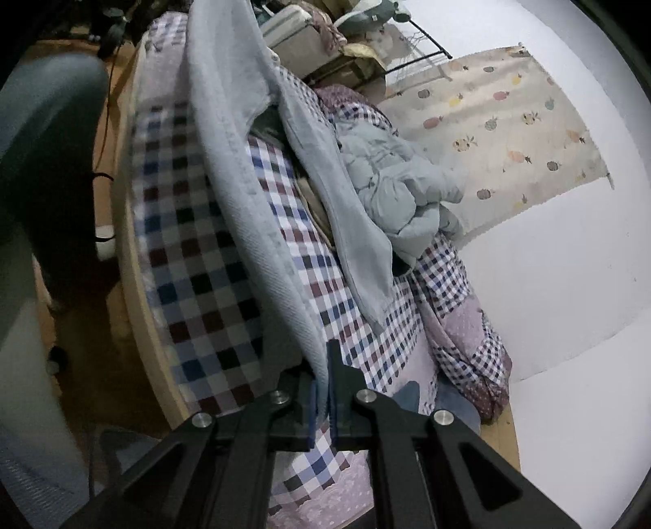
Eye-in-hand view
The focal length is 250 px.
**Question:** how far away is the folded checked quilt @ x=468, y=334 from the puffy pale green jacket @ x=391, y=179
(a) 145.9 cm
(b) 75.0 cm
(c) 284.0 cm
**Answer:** b

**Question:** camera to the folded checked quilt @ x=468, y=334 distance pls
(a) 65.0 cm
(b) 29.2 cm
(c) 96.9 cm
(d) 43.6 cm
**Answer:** c

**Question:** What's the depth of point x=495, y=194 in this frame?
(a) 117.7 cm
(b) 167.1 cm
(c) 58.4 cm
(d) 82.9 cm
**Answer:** a

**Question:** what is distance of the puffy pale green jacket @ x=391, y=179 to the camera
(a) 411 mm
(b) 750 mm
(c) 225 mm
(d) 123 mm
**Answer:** b

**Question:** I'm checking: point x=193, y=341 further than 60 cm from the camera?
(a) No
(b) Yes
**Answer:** a

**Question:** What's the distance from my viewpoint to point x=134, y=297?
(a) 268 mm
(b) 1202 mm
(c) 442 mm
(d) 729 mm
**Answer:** a

